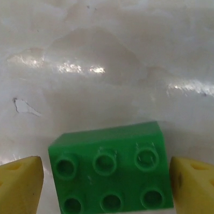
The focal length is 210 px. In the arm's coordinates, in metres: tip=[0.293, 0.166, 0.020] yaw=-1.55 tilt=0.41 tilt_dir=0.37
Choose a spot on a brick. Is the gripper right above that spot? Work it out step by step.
Brick: at (110, 176)
Spot straight below the gripper: (106, 167)
Gap right in the picture ~ 0.003 m
Gap up in the picture ~ 0.001 m
Picture right, in the arm's axes = (cos(yaw), sin(yaw)) = (cos(-1.55), sin(-1.55)) = (0.021, -1.000)
Picture up, in the arm's axes = (-sin(yaw), cos(yaw)) = (1.000, 0.021)
Move = gap right * picture right + gap up * picture up = 0.003 * (0.021, -1.000) + 0.001 * (1.000, 0.021) = (0.001, -0.003) m
New position = tip + move = (0.293, 0.166) + (0.001, -0.003) = (0.294, 0.163) m
Length of the move = sqrt(0.001**2 + (-0.003)**2) = 0.003 m
Lined up (within 0.02 m)? 0.003 < 0.02, so yes
